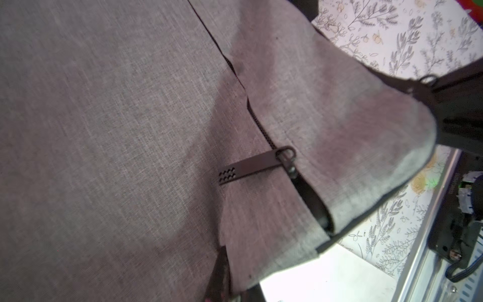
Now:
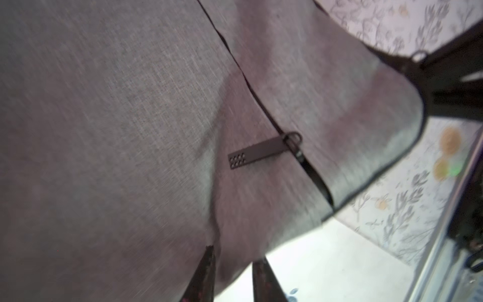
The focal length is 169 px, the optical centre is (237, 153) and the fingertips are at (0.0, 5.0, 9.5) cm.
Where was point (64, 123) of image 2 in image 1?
[63, 138]
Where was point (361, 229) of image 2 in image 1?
[344, 240]
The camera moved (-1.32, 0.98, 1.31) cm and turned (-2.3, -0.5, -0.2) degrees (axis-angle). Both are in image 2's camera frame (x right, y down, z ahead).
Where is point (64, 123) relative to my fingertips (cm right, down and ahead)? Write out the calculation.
Same point in image 1: (63, 138)
Lens distortion: small, but non-square pixels can throw off triangulation
Depth ≈ 10.5 cm
Right of the camera = (x - centre x) · depth / focal length = (64 - 237) · 10.5 / 169 = -10.7 cm
Down from the camera = (y - centre y) · depth / focal length = (123 - 153) · 10.5 / 169 = -1.9 cm
From the fingertips = (right, down, depth) - fingertips = (-10.7, -1.9, 10.5) - (0.0, 5.0, 9.5) = (-10.7, -6.9, 1.0) cm
Would the fingertips close on that exact spot? no
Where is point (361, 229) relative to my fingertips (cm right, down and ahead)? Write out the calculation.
Same point in image 1: (344, 240)
Lens distortion: small
Corrected for the turn = (344, 240) rotated by (2.3, 0.5, 0.2) degrees = (344, 232)
Disparity in x = 344 - 361 = -17 px
Pixels from centre = 344 - 237 = 107 px
Depth = (focal length · move right - pixels from centre · move ahead) / disparity = (169 · (-1.32) - 107 · 1.31) / (-17) = (-223.08 - 140.17) / (-17) = -363.25 / (-17) = 21.4 cm
Right of the camera ≈ 15.7 cm
Down from the camera ≈ 9.0 cm
From the fingertips = (right, down, depth) - fingertips = (15.7, 9.0, 21.4) - (0.0, 5.0, 9.5) = (15.7, 4.0, 11.9) cm
Would the fingertips close on that exact spot? no
